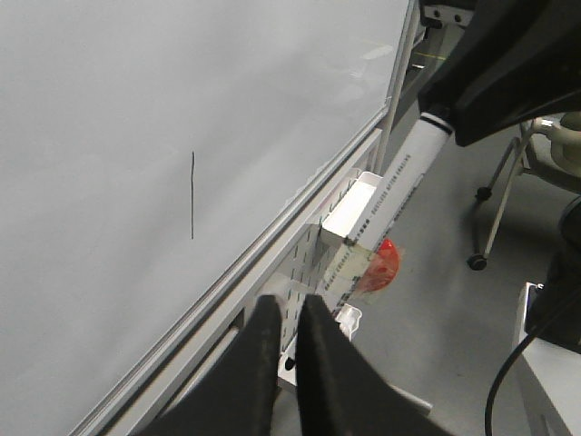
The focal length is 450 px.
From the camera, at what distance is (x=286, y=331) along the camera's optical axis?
71.3 cm

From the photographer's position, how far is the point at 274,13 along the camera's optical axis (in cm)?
32.4

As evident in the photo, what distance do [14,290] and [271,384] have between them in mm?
167

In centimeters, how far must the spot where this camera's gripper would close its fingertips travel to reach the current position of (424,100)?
12.1

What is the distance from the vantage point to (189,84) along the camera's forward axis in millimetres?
261

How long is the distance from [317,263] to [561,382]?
1.235 feet

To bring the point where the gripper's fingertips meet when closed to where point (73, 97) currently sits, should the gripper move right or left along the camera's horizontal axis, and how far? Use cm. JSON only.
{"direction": "left", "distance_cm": 9.2}

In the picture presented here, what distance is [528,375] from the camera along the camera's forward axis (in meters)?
0.477

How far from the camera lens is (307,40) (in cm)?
39.2

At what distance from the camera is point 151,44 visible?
0.224 metres

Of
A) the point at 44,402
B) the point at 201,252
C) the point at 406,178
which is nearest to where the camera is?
the point at 406,178

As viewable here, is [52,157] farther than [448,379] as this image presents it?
No

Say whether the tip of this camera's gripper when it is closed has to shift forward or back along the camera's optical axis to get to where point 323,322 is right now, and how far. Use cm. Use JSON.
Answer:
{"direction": "back", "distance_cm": 2.0}

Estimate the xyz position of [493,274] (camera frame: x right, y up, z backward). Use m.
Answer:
(0.767, -0.283, -1.711)

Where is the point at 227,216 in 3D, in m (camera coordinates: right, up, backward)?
(-0.052, -0.013, -0.363)

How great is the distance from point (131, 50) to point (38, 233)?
9.4cm

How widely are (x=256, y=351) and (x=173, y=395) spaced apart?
0.352 m

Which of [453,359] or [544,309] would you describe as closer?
[544,309]

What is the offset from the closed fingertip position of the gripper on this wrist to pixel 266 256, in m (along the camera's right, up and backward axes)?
(-0.027, -0.029, -0.375)

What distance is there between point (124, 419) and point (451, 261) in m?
1.607

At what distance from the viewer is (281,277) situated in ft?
1.910

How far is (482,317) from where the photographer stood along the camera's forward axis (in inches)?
60.30

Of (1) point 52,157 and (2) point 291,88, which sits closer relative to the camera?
(1) point 52,157

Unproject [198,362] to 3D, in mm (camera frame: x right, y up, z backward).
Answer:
(-88, -154, -425)

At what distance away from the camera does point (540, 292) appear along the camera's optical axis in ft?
1.656

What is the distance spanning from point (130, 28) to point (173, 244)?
0.144 m

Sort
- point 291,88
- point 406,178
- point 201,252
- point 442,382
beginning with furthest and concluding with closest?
point 442,382
point 291,88
point 201,252
point 406,178
